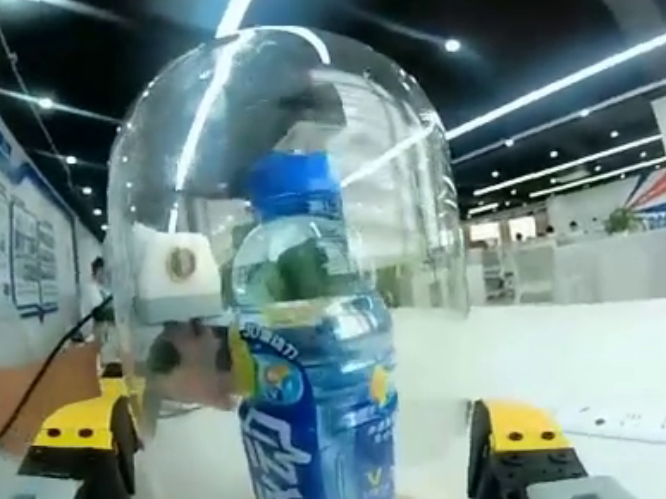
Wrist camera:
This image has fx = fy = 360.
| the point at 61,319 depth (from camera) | 396 cm |
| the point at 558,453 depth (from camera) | 7 cm |
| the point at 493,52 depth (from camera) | 284 cm |
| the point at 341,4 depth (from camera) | 228 cm |
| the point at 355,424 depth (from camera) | 12 cm |
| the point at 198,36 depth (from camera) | 235 cm |
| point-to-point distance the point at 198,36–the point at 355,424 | 300 cm |
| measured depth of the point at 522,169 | 502 cm |
